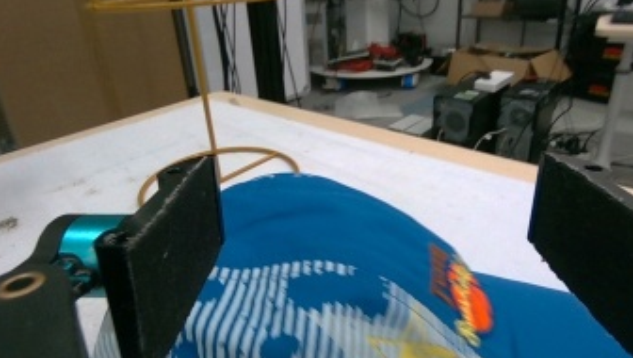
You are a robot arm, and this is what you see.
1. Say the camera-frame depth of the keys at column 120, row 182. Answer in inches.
Not in this picture.
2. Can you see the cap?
Yes.
